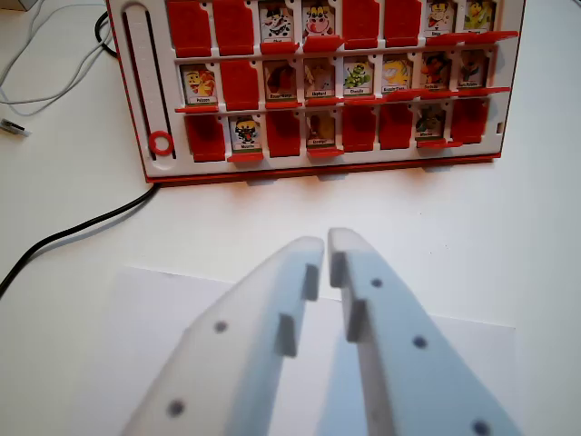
(1) Depth to the surface at [23, 179], please. Use cm. Digits only.
Solution: 27.8
(2) i need the depth for the surface at [449, 328]
Use cm. Digits only.
Solution: 22.5
(3) So how far away from us is the white sheet at pixel [163, 309] in this picture (cm)? Digits only.
Solution: 23.0
